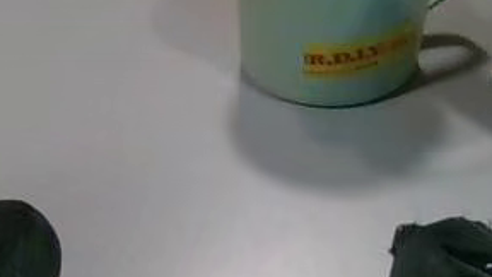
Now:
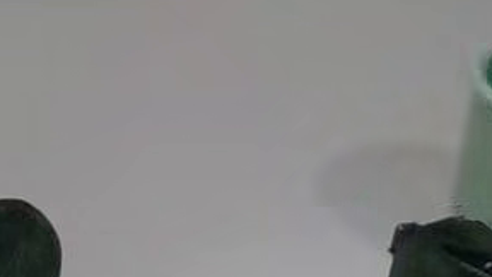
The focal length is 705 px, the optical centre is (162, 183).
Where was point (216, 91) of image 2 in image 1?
out of view
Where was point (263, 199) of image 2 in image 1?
[193, 31]
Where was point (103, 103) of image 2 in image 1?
out of view
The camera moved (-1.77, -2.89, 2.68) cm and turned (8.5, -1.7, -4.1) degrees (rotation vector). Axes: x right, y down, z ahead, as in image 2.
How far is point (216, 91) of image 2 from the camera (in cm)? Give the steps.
In image 1: out of view, so can't triangulate
Estimated depth ~ 41.9 cm
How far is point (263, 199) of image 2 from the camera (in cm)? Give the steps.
In image 1: (193, 31)
Lens distortion: small
Corrected for the turn = (193, 31) rotated by (-8.5, 1.7, 4.1) degrees = (220, 141)
Disparity in y = 141 - 199 = -58 px
Pixels from centre = 141 - 183 = -42 px
Depth = (focal length * move down - pixels from centre * move ahead) / disparity = (705 * (-2.89) - (-42) * 2.68) / (-58) = (-2037.45 - (-112.56)) / (-58) = -1924.89 / (-58) = 33.2 cm
